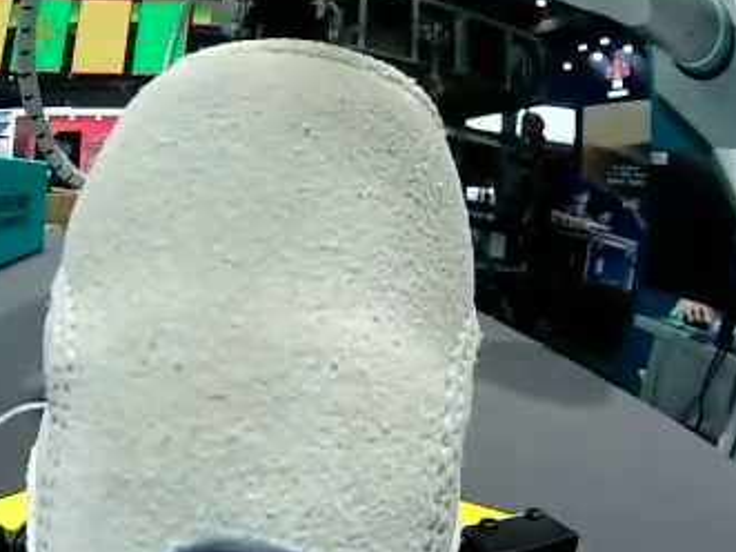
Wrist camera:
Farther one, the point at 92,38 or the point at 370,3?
the point at 92,38

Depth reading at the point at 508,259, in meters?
3.0 metres

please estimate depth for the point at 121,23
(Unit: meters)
4.1 metres

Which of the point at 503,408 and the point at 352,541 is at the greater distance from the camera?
the point at 503,408

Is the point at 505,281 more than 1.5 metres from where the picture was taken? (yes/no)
yes

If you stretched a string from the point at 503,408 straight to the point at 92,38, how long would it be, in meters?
5.5 metres

